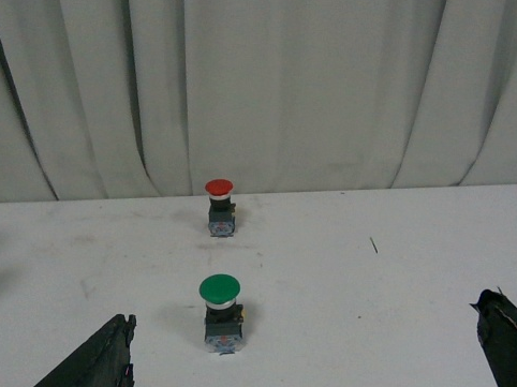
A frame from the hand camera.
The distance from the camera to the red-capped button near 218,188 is 58.2 centimetres.
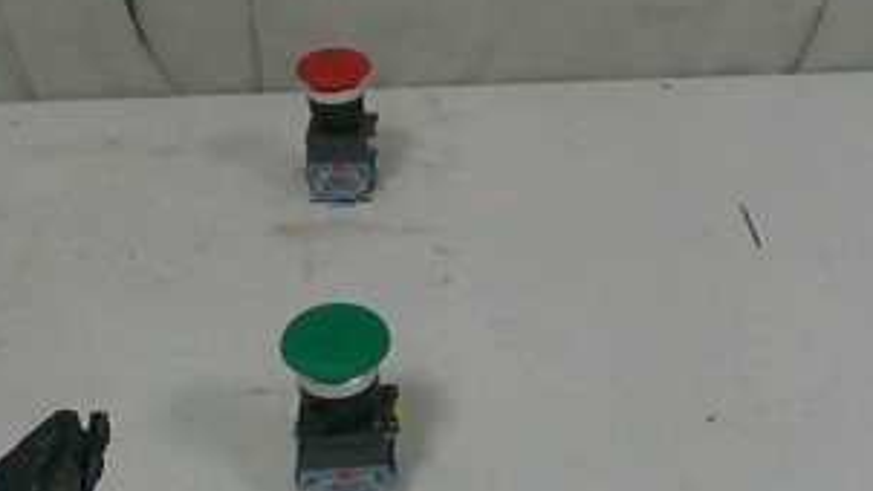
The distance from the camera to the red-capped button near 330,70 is 58.4 centimetres.
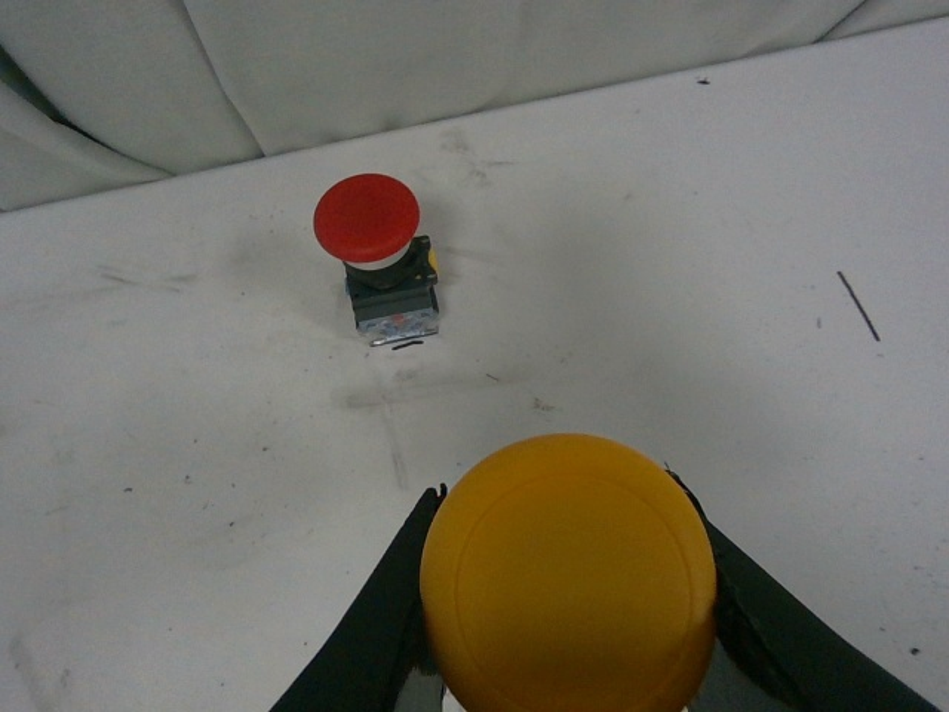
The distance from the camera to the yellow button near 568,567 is 7.1 centimetres.
